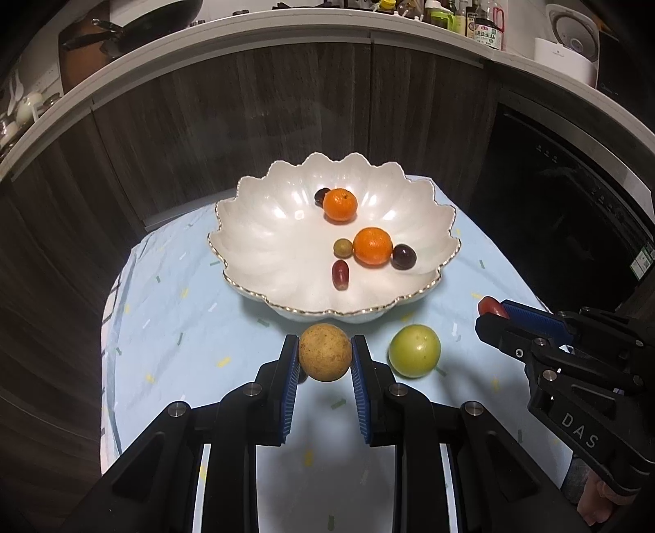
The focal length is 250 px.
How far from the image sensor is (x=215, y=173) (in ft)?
1.586

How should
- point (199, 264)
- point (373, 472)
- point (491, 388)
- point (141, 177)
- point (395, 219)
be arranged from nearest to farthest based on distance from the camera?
1. point (373, 472)
2. point (491, 388)
3. point (199, 264)
4. point (395, 219)
5. point (141, 177)

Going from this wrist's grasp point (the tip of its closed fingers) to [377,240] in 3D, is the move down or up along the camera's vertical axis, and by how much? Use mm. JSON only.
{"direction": "up", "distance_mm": 78}

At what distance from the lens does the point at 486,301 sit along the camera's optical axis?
5.33 inches

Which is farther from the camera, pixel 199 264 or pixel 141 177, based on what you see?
pixel 141 177

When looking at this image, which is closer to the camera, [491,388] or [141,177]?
[491,388]

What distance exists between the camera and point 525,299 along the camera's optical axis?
24.8 cm

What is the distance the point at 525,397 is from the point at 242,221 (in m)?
0.394

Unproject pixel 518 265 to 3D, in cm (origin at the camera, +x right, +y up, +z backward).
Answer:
(61.4, 4.3, -62.7)

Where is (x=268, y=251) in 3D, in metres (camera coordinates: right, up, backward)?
(-0.071, 0.034, -0.314)

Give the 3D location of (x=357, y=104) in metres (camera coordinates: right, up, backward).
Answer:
(0.074, 0.385, -0.456)

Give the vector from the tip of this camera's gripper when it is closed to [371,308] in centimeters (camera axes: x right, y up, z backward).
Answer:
(3.6, 1.3, -5.4)

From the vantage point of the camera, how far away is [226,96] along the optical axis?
1.194 feet

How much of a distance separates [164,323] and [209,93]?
1.368 ft

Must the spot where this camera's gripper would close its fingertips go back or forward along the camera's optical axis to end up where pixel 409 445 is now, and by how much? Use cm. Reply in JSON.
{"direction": "back", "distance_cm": 7.6}

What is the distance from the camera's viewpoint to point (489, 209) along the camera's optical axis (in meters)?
0.675

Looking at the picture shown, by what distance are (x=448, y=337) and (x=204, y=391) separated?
0.826 feet

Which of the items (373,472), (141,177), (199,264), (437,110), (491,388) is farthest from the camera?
(437,110)

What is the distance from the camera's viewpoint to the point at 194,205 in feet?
1.684

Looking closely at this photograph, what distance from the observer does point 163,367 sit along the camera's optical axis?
219mm

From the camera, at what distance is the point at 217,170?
48.0 centimetres

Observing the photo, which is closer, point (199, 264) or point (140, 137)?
point (199, 264)

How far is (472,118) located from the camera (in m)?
0.531

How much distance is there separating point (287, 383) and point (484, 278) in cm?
29.4

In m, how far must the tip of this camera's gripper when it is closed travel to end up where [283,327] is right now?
0.132

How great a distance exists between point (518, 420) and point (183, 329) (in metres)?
0.373

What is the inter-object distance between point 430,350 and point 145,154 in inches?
23.27
